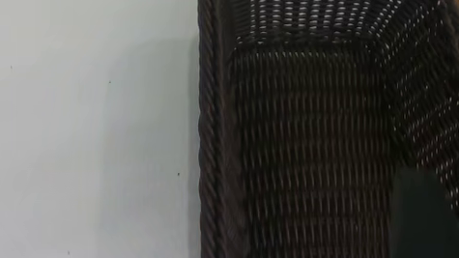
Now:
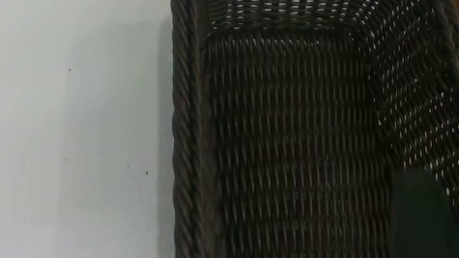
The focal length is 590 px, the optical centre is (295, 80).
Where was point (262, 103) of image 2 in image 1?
[283, 111]
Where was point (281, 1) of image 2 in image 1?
[301, 16]
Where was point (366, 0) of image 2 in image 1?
[380, 14]
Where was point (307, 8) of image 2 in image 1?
[325, 22]
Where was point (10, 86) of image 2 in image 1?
[56, 97]
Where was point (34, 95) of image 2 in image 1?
[78, 105]
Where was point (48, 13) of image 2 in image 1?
[91, 31]
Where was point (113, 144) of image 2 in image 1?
[148, 148]
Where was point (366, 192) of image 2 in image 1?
[381, 193]
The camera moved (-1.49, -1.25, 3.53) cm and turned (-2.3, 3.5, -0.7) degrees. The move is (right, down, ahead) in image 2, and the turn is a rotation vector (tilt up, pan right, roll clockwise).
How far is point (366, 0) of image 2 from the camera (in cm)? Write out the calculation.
Match in image 1: (380, 14)
Lens distortion: small
Corrected for the turn = (380, 14) rotated by (2.3, -3.5, 0.7) degrees = (345, -9)
Disparity in x = 345 − 366 = -21 px
Pixels from centre = 345 − 295 = 50 px
Depth = (focal length × move right − pixels from centre × move ahead) / disparity = (590 × (-1.49) − 50 × 3.53) / (-21) = (-879.1 − 176.5) / (-21) = -1055.6 / (-21) = 50.3 cm
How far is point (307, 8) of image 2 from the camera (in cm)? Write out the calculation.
Match in image 1: (325, 22)
Lens distortion: small
Corrected for the turn = (325, 22) rotated by (2.3, -3.5, 0.7) degrees = (290, -2)
Disparity in x = 290 − 307 = -17 px
Pixels from centre = 290 − 295 = -5 px
Depth = (focal length × move right − pixels from centre × move ahead) / disparity = (590 × (-1.49) − (-5) × 3.53) / (-17) = (-879.1 − (-17.65)) / (-17) = -861.45 / (-17) = 50.7 cm
